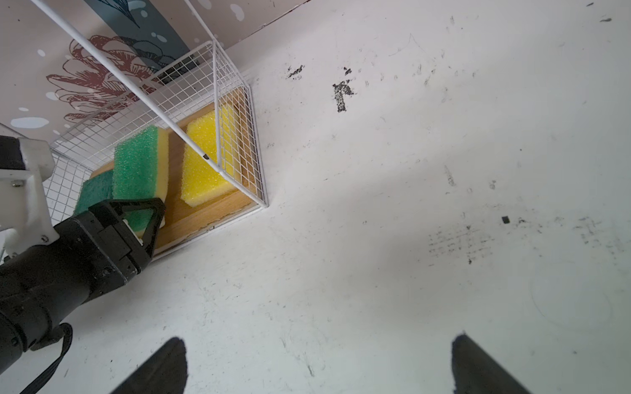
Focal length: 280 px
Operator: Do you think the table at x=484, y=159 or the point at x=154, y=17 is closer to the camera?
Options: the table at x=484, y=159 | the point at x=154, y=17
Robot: the table at x=484, y=159
